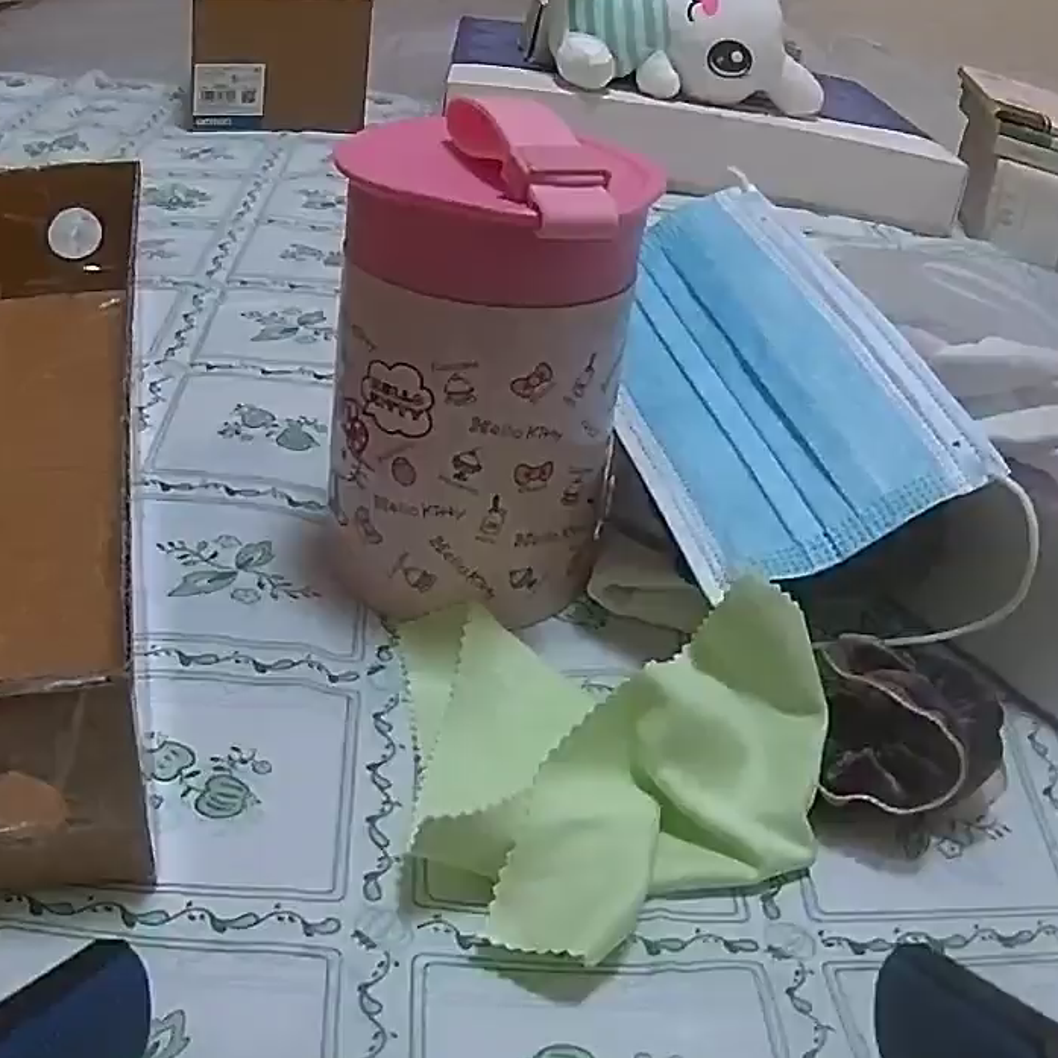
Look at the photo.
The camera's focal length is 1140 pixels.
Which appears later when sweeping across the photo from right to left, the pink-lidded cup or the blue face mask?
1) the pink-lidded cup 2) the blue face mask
1)
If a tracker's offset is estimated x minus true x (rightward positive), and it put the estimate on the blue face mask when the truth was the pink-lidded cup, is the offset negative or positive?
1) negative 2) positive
2)
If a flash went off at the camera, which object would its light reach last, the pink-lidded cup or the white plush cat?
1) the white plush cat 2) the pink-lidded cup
1)
